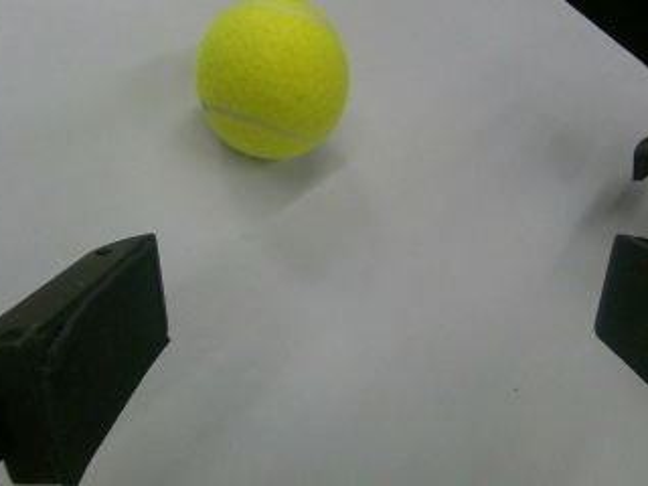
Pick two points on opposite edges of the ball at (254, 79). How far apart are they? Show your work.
Physical span ≈ 6.2 cm
Edges: (195, 79), (349, 79)
Span in pixels = 349 - 195 = 154 px
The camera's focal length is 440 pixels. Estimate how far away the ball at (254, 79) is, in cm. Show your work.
Distance from the camera = focal length * physical span / span in pixels = 440 * 6.2 / 154 = 17.7 cm
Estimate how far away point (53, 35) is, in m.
0.206
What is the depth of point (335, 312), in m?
0.189
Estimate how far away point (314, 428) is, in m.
0.165
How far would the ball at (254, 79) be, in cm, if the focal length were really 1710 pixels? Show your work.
Distance from the camera = focal length * physical span / span in pixels = 1710 * 6.2 / 154 = 68.8 cm
